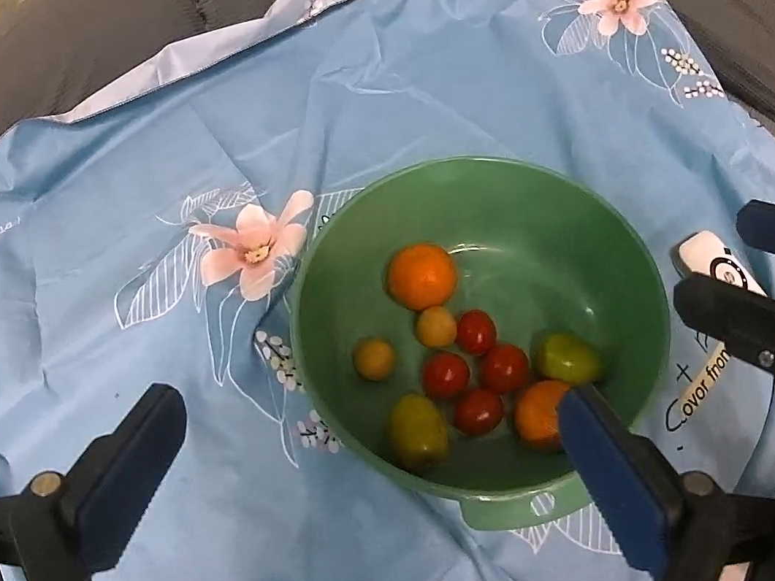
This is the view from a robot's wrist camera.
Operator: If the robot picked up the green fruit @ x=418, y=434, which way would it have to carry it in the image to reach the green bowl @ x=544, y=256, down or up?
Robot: up
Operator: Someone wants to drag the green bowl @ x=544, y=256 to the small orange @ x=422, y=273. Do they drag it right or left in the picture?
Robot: left
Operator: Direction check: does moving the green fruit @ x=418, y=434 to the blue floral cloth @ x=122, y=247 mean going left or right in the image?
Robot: left
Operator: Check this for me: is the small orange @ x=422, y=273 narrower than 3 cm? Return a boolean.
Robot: false
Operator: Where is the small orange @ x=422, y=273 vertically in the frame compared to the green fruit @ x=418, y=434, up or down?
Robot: up
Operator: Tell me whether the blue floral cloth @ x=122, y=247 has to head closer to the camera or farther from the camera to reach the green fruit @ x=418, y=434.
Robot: closer
